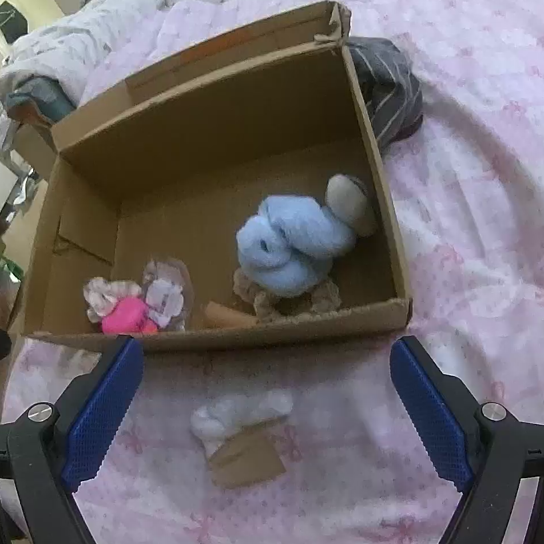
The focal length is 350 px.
### For someone standing in front of the camera and facing it, is the cardboard box at (168, 160) to their right or left?
(A) left
(B) right
(B)

### If this photo were rotated 180 degrees, would the cardboard box at (168, 160) end up right of centre?
(A) yes
(B) no
(A)

